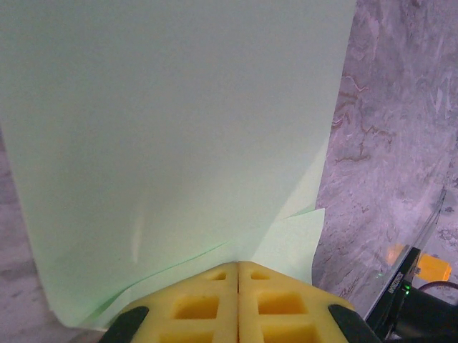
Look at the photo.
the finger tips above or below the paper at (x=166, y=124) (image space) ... Below.
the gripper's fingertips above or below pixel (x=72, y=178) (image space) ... Below.
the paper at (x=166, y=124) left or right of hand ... Left.
